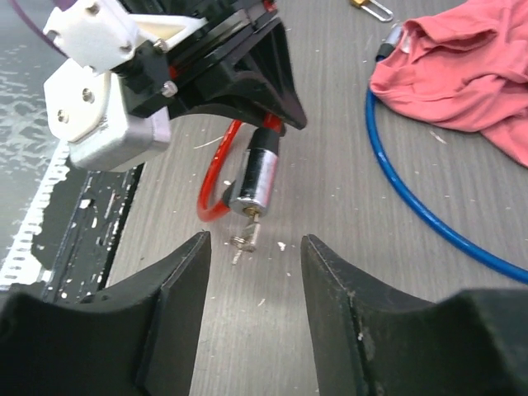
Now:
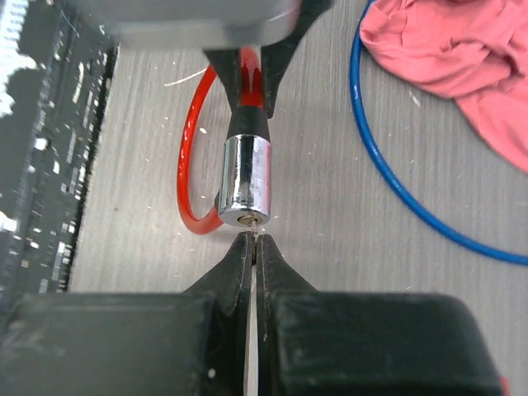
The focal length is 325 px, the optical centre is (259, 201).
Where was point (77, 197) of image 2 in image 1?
[109, 249]
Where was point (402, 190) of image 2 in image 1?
[440, 224]
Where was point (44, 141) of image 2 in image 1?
[87, 201]
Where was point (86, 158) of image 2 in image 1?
[120, 214]
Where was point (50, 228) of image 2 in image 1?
[81, 279]
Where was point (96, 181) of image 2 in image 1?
[126, 232]
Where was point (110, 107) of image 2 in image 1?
[146, 169]
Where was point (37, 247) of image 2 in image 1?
[66, 297]
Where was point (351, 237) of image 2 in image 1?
[388, 279]
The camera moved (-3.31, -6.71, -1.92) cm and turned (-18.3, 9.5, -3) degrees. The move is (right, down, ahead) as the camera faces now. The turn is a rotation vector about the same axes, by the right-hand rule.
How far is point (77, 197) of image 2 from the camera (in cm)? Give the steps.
Match in image 1: (109, 249)
Lens distortion: small
With the camera's turn undone = (109, 249) rotated by (18.3, -9.5, 3) degrees = (36, 133)
Parallax in y = 133 − 197 = -64 px
Pixels from centre = 133 − 201 = -68 px
Depth = (focal length × move down − pixels from centre × move ahead) / parallax = (325 × (-6.71) − (-68) × (-1.92)) / (-64) = (-2180.75 − 130.56) / (-64) = -2311.31 / (-64) = 36.1 cm
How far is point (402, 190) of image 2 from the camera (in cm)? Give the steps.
Match in image 1: (440, 224)
Lens distortion: small
With the camera's turn undone = (440, 224) rotated by (18.3, -9.5, 3) degrees = (379, 128)
Parallax in y = 128 − 190 = -62 px
Pixels from centre = 128 − 201 = -73 px
Depth = (focal length × move down − pixels from centre × move ahead) / parallax = (325 × (-6.71) − (-73) × (-1.92)) / (-62) = (-2180.75 − 140.16) / (-62) = -2320.91 / (-62) = 37.4 cm
